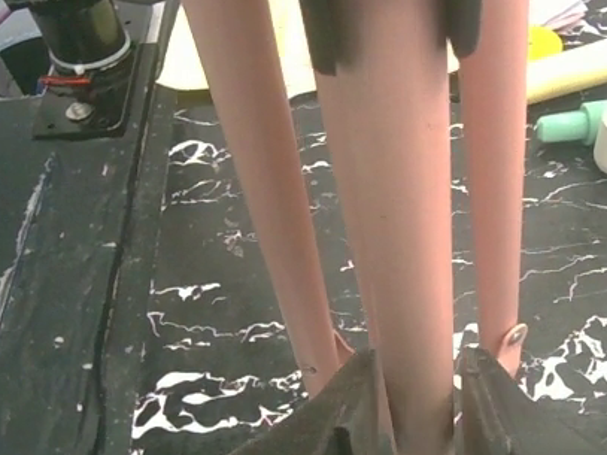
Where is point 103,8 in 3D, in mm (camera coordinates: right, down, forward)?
(-156, -175, 575)

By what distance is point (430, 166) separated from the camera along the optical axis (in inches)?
3.92

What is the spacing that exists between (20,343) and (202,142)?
0.197 meters

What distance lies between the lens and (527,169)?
0.465 meters

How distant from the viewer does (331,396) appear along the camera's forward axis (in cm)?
11.6

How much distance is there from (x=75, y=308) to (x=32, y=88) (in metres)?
0.261

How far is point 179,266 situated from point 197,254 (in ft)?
0.046

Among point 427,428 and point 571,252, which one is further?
point 571,252

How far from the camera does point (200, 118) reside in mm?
555

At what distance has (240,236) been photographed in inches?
18.29

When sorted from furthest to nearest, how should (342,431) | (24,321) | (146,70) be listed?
(146,70) → (24,321) → (342,431)

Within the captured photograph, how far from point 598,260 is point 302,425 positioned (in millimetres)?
359

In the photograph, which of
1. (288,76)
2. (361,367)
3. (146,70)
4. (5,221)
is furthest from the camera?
(146,70)

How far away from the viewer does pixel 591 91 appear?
507mm

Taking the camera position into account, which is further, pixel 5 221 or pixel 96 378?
pixel 5 221

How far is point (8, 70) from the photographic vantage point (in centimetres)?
63.2

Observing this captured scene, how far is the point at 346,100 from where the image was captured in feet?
0.311

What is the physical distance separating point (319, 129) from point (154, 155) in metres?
0.129

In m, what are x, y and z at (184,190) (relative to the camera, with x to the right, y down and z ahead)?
(-0.084, -0.026, 0.503)

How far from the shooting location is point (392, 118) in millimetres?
94

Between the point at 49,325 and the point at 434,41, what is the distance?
40.1 cm

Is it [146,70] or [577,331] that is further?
[146,70]

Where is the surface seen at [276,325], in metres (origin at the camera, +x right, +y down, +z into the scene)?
(-0.015, 0.062, 0.410)
